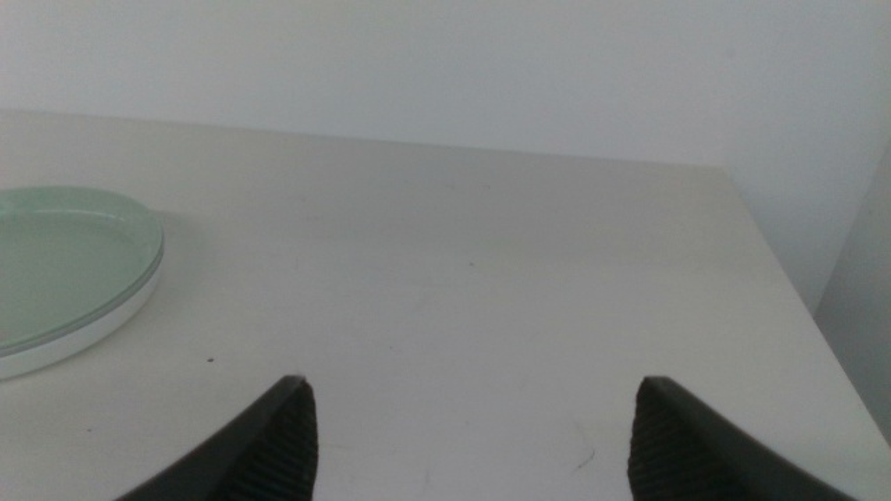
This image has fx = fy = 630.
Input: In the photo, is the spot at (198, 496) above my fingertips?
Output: No.
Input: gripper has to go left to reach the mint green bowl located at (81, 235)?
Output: Yes.
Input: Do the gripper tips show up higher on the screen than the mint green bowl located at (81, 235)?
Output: No.
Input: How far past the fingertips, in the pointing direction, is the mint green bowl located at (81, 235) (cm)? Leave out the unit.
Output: 33.6
